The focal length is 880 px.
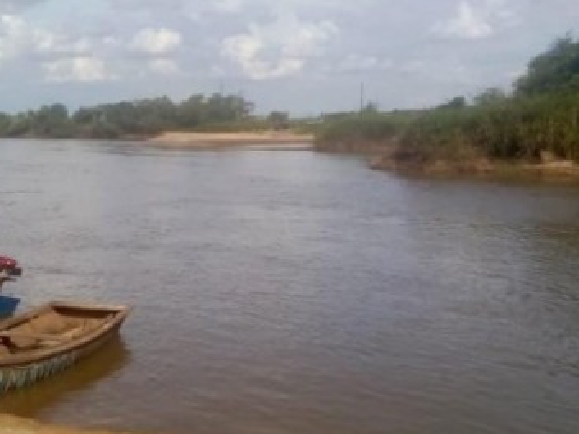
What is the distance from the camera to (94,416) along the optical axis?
897 cm

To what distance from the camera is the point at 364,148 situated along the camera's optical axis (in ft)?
233

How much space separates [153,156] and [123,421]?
59069mm

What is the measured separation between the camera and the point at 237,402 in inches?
374

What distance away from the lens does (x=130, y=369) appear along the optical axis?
10.6 meters

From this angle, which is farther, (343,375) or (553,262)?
(553,262)

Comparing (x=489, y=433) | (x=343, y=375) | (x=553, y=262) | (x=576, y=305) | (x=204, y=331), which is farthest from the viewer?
(x=553, y=262)

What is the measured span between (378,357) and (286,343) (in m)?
1.32

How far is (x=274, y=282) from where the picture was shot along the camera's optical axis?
16383 mm

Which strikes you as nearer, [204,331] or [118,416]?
[118,416]

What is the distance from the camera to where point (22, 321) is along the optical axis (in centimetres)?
1095

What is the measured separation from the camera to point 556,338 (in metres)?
12.8

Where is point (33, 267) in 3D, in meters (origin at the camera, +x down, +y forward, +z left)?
(1.02, 17.25, 5.14)

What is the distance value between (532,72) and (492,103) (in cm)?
975

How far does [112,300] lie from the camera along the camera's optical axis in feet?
47.4

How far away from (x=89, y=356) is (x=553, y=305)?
7.98m

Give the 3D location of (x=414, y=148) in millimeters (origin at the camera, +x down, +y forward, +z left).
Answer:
(-3642, 46922, -6547)

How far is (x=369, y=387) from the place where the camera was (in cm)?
1019

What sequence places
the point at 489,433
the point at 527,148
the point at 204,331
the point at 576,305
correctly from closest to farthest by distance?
1. the point at 489,433
2. the point at 204,331
3. the point at 576,305
4. the point at 527,148

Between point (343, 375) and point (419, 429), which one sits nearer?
point (419, 429)

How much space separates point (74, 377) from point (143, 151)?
67631 millimetres

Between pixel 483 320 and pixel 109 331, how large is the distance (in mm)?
5894

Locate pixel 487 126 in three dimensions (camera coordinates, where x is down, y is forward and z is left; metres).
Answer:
(-4.47, 44.23, -9.77)
